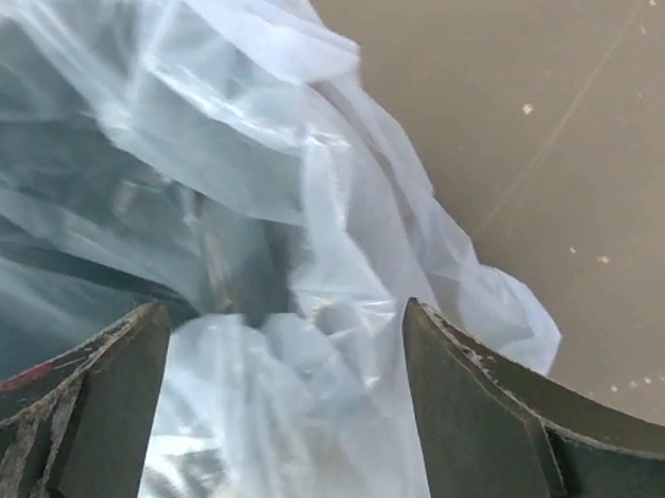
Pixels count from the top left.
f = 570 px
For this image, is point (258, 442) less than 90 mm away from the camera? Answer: Nope
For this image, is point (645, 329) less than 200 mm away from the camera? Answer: Nope
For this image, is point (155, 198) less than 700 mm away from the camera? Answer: Yep
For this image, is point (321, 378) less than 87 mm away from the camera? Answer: Nope
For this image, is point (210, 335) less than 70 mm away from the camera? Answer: Nope
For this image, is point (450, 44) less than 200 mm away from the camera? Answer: Nope
